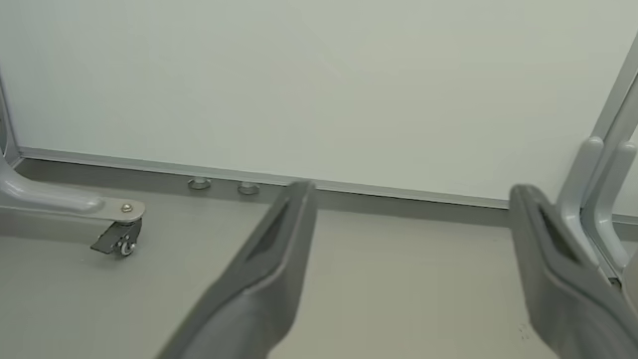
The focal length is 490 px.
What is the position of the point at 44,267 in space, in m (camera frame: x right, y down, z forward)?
(-0.389, 0.125, 0.760)

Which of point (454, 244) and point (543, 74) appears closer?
point (543, 74)

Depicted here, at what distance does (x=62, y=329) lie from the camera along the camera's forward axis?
2.227ft

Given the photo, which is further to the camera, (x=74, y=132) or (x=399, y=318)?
(x=74, y=132)

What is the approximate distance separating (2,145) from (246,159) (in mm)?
370

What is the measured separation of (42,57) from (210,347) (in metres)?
0.81

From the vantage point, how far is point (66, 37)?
2.432 ft

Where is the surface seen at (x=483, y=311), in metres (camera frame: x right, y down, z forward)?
(0.264, 0.213, 0.755)

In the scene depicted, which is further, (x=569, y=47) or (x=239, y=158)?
(x=239, y=158)

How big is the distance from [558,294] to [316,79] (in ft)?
2.31

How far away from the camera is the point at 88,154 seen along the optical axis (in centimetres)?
85.3

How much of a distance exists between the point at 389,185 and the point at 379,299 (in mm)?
211

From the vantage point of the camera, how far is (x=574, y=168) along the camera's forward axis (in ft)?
2.70

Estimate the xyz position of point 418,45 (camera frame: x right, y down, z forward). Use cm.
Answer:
(15.1, -20.4, 72.1)

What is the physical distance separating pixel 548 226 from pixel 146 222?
83.3cm

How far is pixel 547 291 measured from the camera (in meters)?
0.08

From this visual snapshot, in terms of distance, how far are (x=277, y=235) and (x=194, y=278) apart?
0.70 metres

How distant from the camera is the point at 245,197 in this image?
36.75 inches

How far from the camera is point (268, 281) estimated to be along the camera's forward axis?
0.09 metres

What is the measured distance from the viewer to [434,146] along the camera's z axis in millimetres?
820

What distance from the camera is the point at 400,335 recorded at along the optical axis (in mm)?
707
